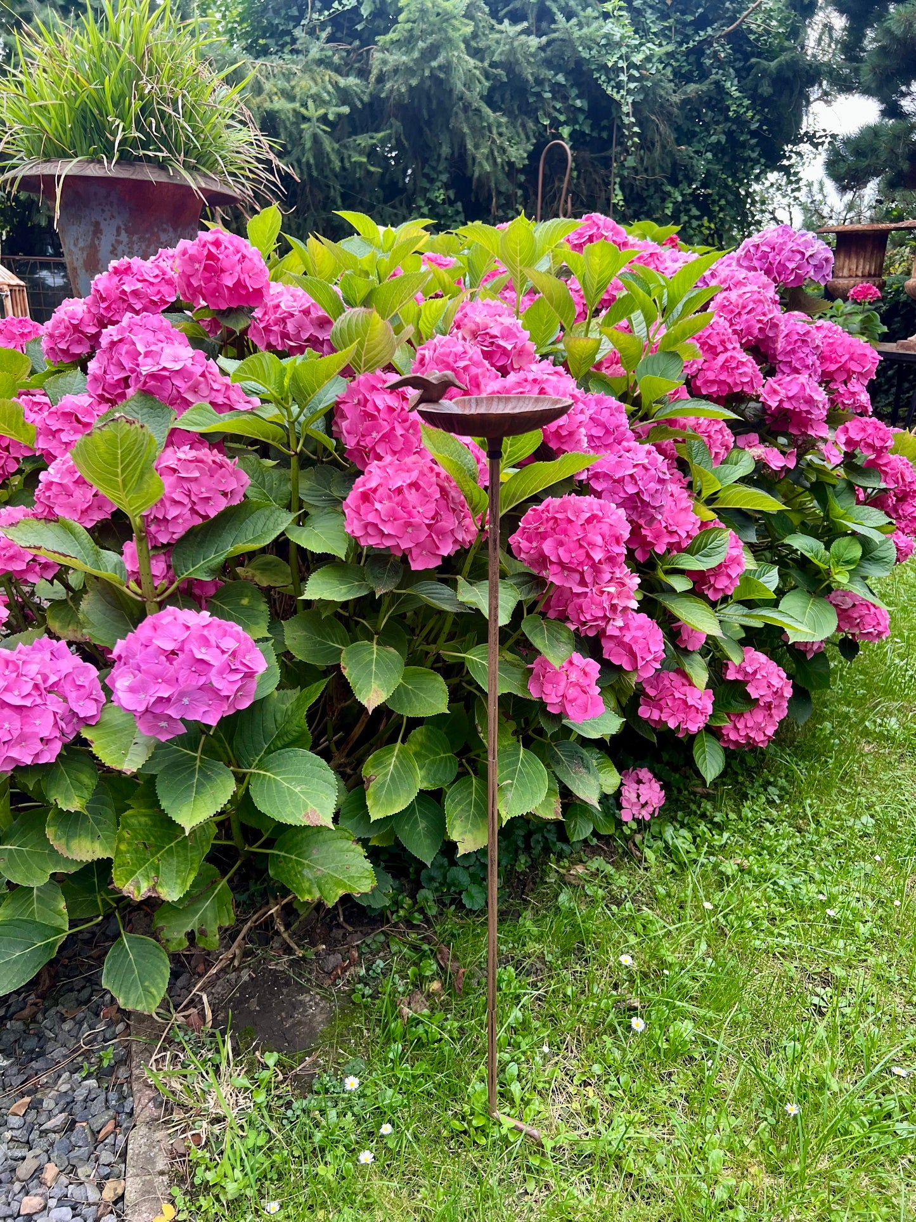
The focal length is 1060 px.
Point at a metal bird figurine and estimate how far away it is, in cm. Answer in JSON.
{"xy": [428, 386], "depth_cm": 129.4}
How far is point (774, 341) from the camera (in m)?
2.43
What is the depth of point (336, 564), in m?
1.69
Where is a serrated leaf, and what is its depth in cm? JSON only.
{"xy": [320, 864], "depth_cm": 165.6}
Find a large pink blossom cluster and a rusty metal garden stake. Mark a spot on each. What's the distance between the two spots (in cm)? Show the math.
Large pink blossom cluster: at (159, 368), depth ≈ 159.2 cm
Rusty metal garden stake: at (487, 430), depth ≈ 128.5 cm
Gap across the image ≈ 50.6 cm
Depth gap = 159.2 - 128.5 = 30.7 cm
Total distance = sqrt(gap across the image^2 + depth gap^2) = sqrt(50.6^2 + 30.7^2) = 59.2 cm
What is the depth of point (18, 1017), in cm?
183.2
